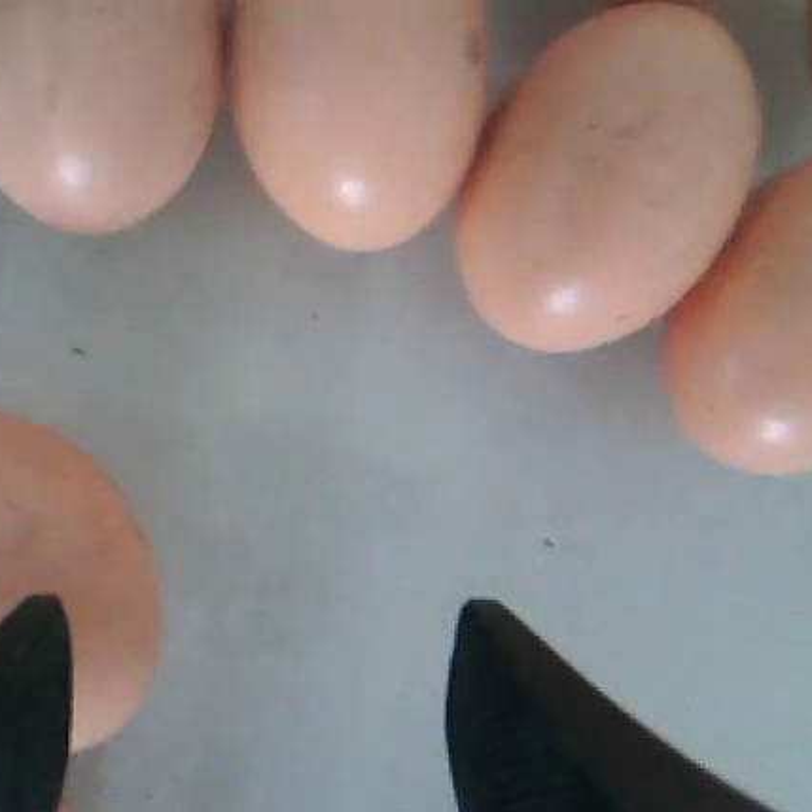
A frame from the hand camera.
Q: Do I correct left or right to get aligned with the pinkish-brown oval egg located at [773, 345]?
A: Right.
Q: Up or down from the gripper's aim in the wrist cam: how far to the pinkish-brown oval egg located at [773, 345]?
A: Up 31mm.
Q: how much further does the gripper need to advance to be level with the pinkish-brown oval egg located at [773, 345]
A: About 38mm.
